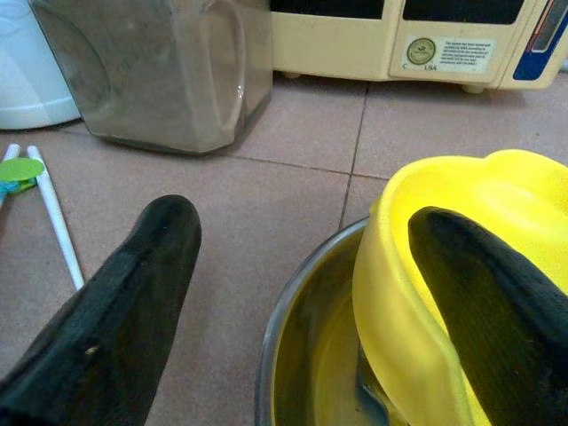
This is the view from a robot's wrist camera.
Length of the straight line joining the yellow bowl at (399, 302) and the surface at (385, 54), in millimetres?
About 228 millimetres, straight-line.
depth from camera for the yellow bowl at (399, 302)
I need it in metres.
0.087 metres or so.
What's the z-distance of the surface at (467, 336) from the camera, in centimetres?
I'd estimate 8.0 centimetres.
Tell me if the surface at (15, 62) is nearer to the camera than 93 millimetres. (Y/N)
N
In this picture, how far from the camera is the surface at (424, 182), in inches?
5.3 inches.
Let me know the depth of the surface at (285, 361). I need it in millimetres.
I'd say 124 millimetres.
